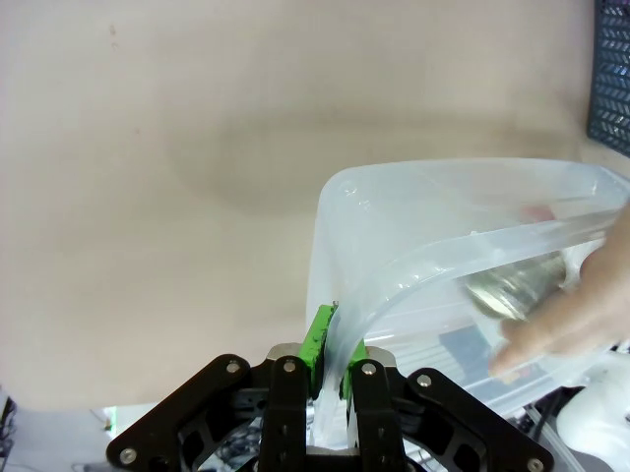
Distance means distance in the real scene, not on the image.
distance between pixel [22, 344] and pixel [43, 22]: 14.2 in
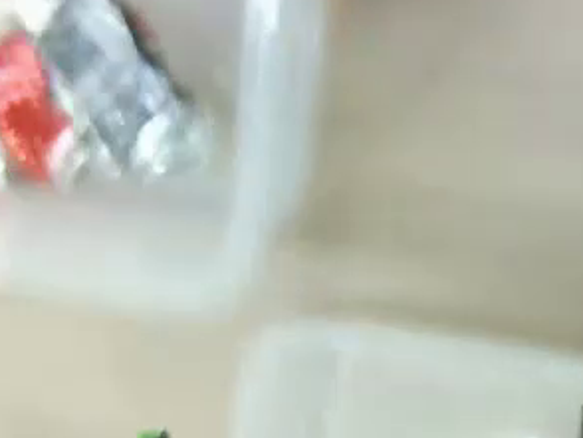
distance between pixel [415, 98] and pixel [556, 280]: 5.7 in
